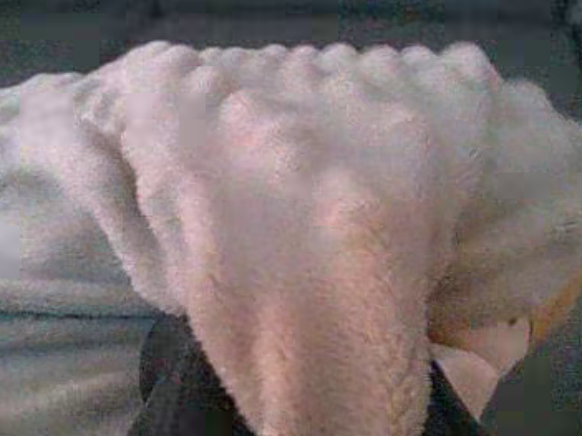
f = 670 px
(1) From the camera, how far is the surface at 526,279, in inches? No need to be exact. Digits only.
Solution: 5
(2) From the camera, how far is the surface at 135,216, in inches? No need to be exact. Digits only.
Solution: 4
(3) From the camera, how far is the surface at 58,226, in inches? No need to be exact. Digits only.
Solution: 4
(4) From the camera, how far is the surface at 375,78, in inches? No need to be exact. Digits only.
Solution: 5
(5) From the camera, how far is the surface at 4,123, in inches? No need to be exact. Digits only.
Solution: 5
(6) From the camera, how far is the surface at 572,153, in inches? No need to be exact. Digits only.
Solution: 5
